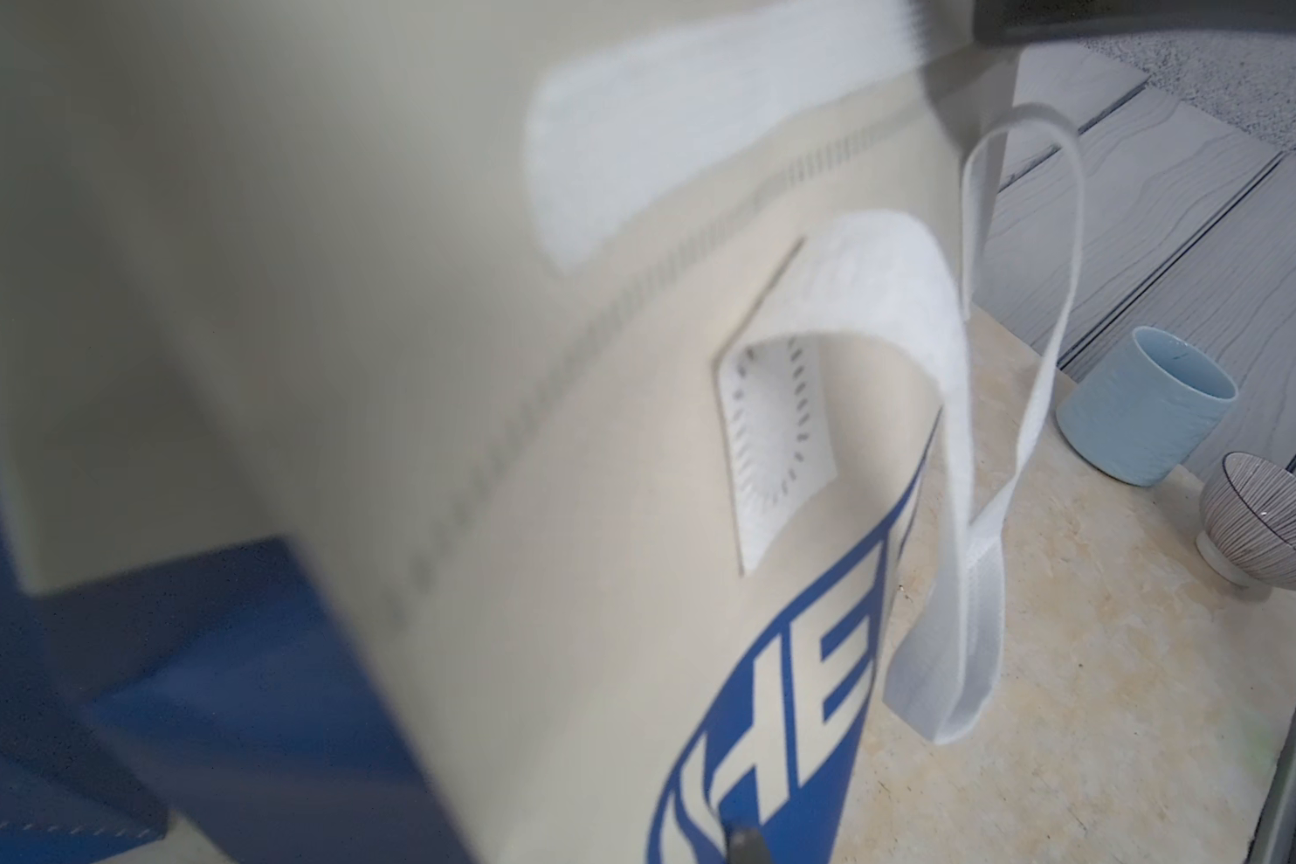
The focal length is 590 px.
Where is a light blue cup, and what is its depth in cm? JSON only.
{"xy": [1154, 395], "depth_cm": 45.1}
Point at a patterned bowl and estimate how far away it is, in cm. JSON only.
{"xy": [1277, 536], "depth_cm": 40.2}
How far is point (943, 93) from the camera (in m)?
0.081
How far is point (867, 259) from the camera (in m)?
0.062
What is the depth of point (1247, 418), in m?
0.544
